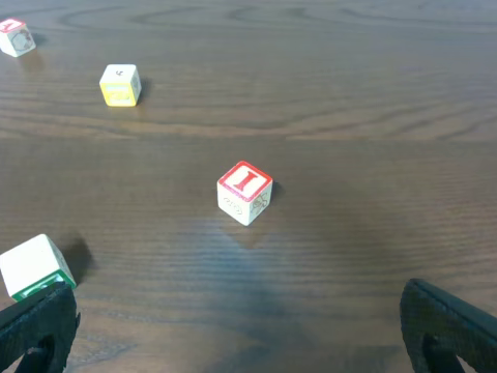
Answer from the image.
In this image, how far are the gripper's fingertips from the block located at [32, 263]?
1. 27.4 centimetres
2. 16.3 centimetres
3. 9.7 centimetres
2

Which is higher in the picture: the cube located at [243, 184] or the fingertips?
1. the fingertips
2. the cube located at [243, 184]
2

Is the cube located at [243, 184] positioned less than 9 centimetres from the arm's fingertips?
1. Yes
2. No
2

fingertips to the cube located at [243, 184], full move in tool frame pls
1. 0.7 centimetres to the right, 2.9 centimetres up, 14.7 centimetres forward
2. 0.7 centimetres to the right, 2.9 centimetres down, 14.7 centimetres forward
2

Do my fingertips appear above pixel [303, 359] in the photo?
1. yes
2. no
1

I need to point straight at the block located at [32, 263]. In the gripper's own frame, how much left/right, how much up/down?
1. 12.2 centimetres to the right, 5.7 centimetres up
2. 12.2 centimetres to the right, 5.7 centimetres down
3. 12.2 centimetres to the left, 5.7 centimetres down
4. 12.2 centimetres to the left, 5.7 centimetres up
3

